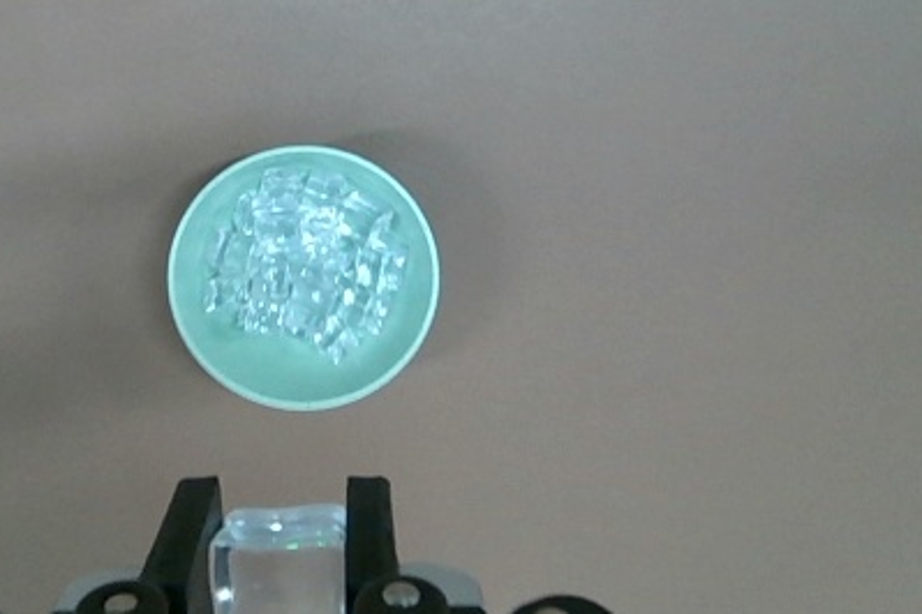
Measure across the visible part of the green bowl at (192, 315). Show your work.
Physical size ≈ 13.5 cm
Edges: (167, 278), (440, 278)
Apparent size = 440 - 167 = 273 px
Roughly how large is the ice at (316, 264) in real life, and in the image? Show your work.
Physical size ≈ 9.3 cm
Edges: (232, 222), (391, 302)
Apparent size = √((391 - 232)² + (302 - 222)²) = 178 px
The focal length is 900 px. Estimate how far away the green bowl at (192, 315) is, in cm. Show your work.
Distance from the camera = focal length × physical size / apparent size = 900 × 13.5 / 273 = 44.5 cm
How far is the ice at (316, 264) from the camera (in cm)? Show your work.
Distance from the camera = focal length × physical size / apparent size = 900 × 9.3 / 178 = 47.0 cm
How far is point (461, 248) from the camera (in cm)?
49.7
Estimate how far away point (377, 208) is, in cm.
46.3
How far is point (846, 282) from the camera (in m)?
0.507
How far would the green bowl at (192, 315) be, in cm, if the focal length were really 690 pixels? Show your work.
Distance from the camera = focal length × physical size / apparent size = 690 × 13.5 / 273 = 34.1 cm
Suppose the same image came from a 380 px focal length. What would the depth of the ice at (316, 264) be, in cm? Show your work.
Distance from the camera = focal length × physical size / apparent size = 380 × 9.3 / 178 = 19.9 cm
